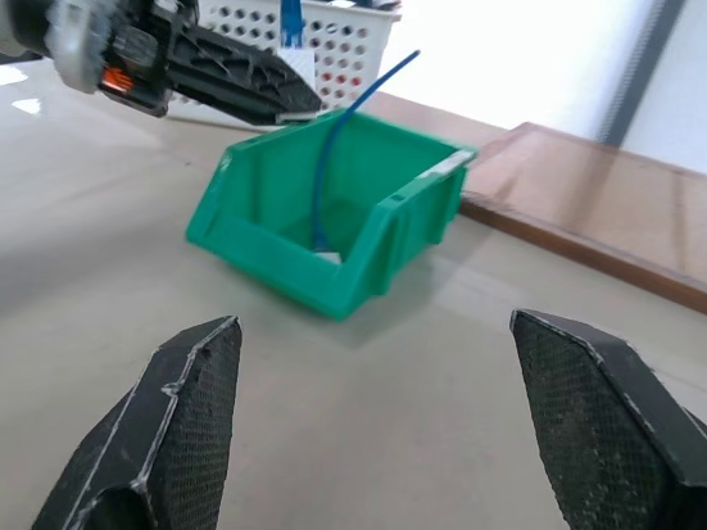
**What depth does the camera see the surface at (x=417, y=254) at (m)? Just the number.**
0.372

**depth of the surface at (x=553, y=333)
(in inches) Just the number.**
3.4

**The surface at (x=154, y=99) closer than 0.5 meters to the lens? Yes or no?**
Yes.

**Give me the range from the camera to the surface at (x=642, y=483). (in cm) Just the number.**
6.3

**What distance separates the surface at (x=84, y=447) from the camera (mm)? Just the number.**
61

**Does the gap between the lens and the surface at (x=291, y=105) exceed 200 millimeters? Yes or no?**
Yes.

